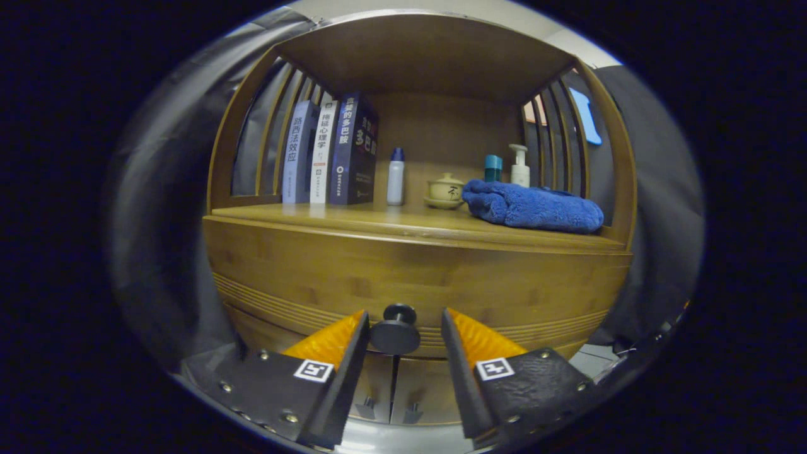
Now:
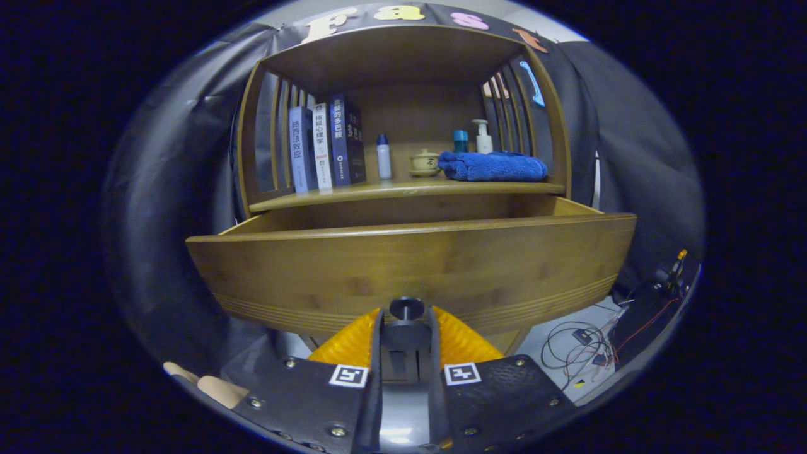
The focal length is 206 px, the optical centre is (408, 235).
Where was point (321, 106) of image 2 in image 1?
[332, 103]
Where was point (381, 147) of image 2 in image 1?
[394, 164]
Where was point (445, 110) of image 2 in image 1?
[478, 131]
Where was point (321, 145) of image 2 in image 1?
[321, 150]
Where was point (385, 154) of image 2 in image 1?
[398, 173]
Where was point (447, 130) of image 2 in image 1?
[478, 154]
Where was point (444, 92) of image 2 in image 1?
[480, 110]
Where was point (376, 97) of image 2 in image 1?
[402, 105]
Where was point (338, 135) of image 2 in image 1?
[343, 140]
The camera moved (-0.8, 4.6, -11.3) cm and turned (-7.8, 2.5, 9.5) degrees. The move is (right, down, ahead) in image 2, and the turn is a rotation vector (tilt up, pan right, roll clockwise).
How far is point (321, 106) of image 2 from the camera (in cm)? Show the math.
Match in image 1: (332, 103)
Lens distortion: too large to triangulate
Depth ≈ 39.0 cm
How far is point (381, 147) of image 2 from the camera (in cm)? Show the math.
Match in image 1: (394, 164)
Lens distortion: too large to triangulate
Depth ≈ 50.5 cm
